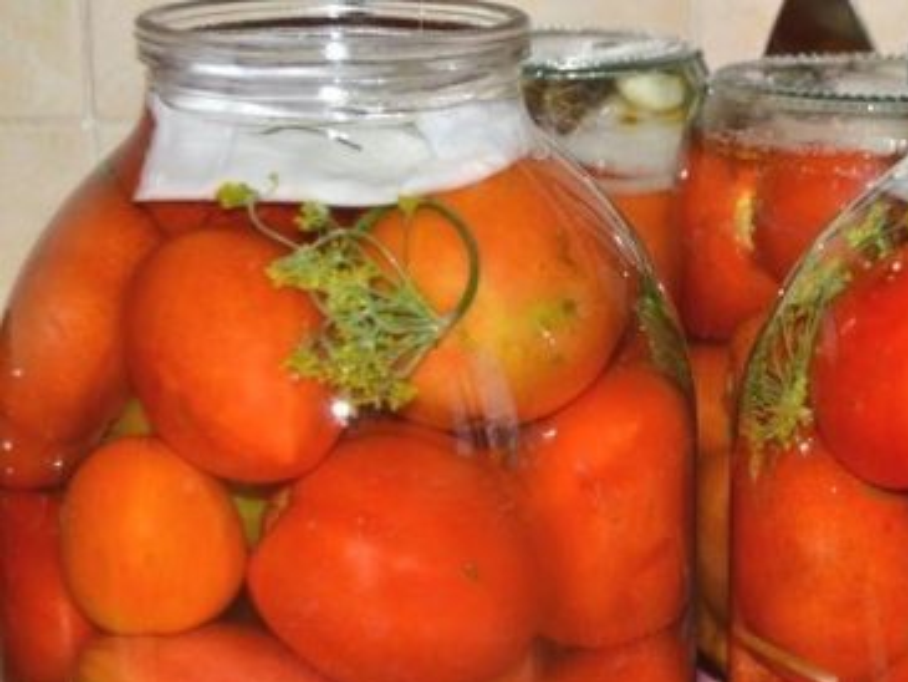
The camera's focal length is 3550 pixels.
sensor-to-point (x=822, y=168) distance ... 93.5 cm.
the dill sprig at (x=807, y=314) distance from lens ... 80.7 cm.
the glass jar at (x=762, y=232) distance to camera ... 94.8 cm.
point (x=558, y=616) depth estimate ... 80.3 cm.
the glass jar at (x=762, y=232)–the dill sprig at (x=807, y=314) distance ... 14.5 cm.
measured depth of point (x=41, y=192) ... 115.7 cm.
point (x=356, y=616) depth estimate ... 76.6 cm.
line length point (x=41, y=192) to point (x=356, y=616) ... 43.7 cm.
